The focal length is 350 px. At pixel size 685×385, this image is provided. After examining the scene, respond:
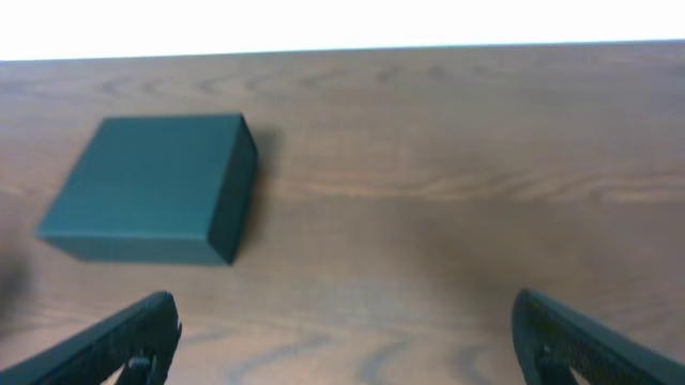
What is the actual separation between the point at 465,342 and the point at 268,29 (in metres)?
0.620

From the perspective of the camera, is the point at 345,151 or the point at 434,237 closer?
the point at 434,237

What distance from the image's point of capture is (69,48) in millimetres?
734

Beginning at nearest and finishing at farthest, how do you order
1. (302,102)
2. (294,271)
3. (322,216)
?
1. (294,271)
2. (322,216)
3. (302,102)

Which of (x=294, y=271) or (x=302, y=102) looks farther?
(x=302, y=102)

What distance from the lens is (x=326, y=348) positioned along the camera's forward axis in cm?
36.6

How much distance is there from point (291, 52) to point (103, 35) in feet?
1.290

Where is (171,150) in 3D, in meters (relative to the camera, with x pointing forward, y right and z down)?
(0.429, -0.208, -0.050)

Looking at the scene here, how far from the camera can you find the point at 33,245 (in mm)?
469

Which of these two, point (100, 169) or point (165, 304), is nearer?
point (165, 304)

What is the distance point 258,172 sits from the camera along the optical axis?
511mm

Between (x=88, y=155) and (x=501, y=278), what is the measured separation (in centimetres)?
52.8

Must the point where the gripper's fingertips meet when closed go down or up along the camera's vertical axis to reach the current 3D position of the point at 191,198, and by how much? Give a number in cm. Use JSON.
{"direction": "up", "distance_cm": 2.6}

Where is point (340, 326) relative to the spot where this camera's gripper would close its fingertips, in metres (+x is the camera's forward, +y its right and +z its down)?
(0.283, 0.002, 0.114)

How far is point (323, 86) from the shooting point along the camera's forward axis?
2.010 feet

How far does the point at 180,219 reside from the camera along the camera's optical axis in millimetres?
371

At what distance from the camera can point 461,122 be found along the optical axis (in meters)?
0.538

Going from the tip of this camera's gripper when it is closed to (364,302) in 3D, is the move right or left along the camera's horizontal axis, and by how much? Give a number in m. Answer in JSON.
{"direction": "right", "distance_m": 0.029}

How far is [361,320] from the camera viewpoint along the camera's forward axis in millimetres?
380

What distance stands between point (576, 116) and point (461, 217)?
26.8cm

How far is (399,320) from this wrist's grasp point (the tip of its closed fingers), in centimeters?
30.9

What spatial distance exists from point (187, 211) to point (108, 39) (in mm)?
565

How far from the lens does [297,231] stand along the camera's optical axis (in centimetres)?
45.0

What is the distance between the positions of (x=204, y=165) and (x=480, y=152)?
374 millimetres

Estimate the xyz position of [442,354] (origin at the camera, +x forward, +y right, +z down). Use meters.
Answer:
(0.354, 0.106, 0.168)

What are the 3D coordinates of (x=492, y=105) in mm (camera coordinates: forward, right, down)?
(554, 246, -137)

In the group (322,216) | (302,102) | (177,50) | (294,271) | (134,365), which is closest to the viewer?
(134,365)
